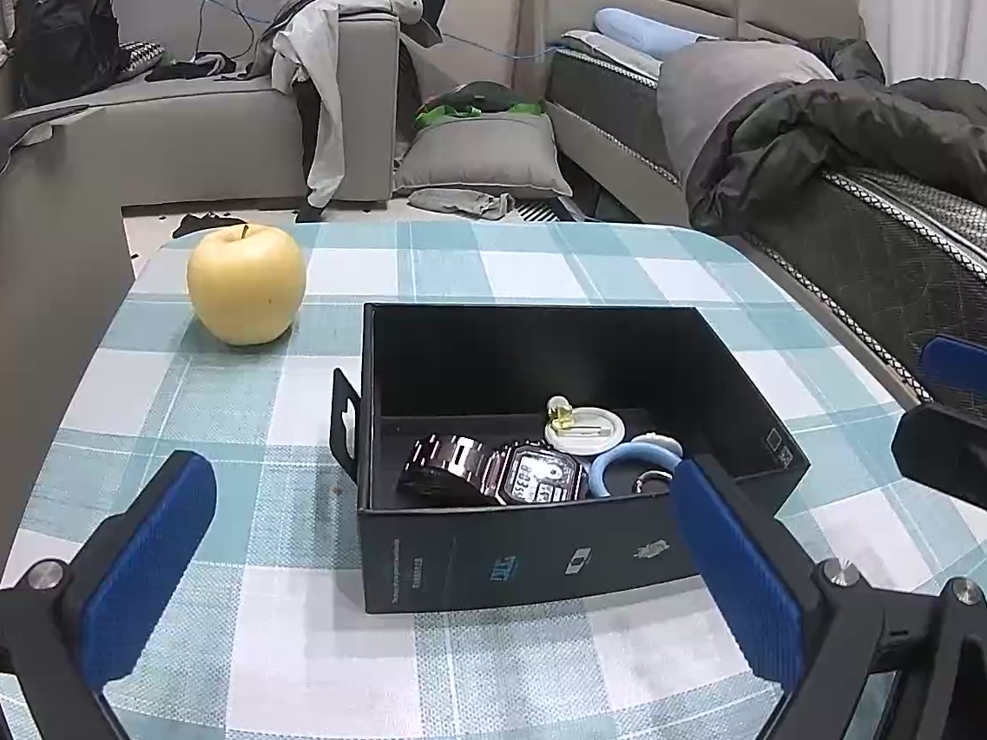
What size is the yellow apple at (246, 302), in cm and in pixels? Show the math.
Actual span: about 7.5 cm
Edges: (246, 223), (246, 346)
Span in pixels = 346 - 223 = 123 px
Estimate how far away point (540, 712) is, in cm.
15.3
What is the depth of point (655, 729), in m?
0.143
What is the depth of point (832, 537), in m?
0.213
